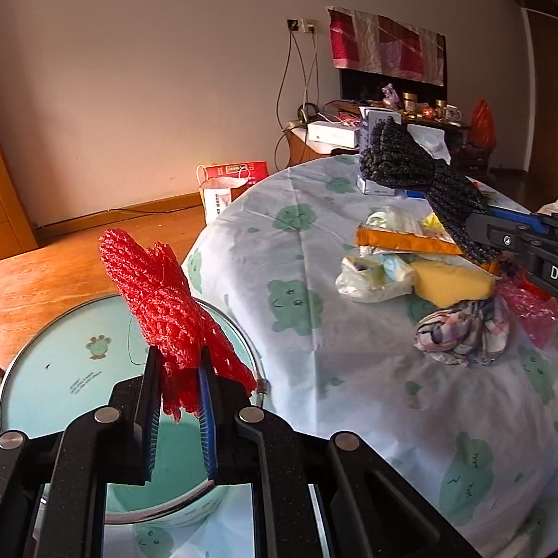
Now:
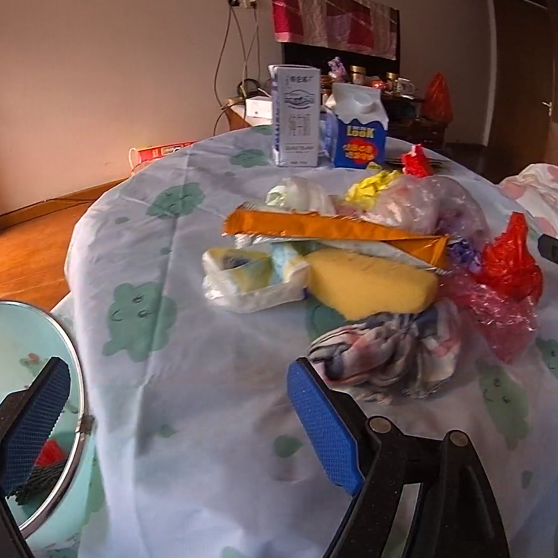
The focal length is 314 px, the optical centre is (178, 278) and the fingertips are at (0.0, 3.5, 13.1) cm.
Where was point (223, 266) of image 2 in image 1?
[357, 268]
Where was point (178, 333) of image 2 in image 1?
[327, 316]
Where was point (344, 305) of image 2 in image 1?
[437, 297]
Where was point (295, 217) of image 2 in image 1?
[403, 236]
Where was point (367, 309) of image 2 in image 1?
[452, 299]
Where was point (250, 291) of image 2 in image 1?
[378, 286]
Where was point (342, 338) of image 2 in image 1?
[438, 318]
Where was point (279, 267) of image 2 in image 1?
[391, 271]
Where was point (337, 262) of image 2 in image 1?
[431, 268]
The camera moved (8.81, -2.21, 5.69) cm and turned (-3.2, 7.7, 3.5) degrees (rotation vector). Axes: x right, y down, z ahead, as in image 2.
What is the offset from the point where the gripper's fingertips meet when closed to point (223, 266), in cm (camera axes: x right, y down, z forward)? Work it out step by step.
Same point in image 1: (357, 268)
Lens distortion: too large to triangulate
Depth ≈ 19.2 cm
Right of the camera = (x - centre x) × depth / focal length = (223 - 178) × 19.2 / 314 = 2.8 cm
Down from the camera = (y - centre y) × depth / focal length = (266 - 278) × 19.2 / 314 = -0.7 cm
Offset = (right, down, depth) - fingertips = (2.8, -0.7, 19.2) - (0.0, 3.5, 13.1) = (2.8, -4.2, 6.1) cm
Between the fingers? no
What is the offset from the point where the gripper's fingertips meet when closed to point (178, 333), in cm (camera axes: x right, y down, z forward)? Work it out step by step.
Same point in image 1: (327, 316)
Lens distortion: too large to triangulate
Depth ≈ 18.6 cm
Right of the camera = (x - centre x) × depth / focal length = (178 - 178) × 18.6 / 314 = 0.0 cm
Down from the camera = (y - centre y) × depth / focal length = (333 - 278) × 18.6 / 314 = 3.3 cm
Offset = (right, down, depth) - fingertips = (0.0, 3.3, 18.6) - (0.0, 3.5, 13.1) = (0.0, -0.2, 5.5) cm
Between the fingers? no
